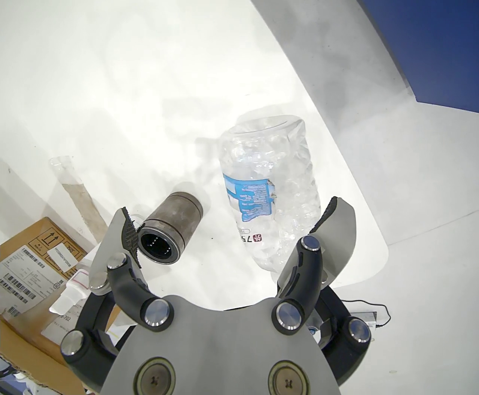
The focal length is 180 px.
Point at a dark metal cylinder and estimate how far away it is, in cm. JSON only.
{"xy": [173, 227], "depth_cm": 17.8}
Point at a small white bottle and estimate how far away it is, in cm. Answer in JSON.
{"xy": [64, 295], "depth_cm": 17.0}
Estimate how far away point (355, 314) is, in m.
1.158
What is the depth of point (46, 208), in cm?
32.6
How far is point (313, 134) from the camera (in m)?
0.153
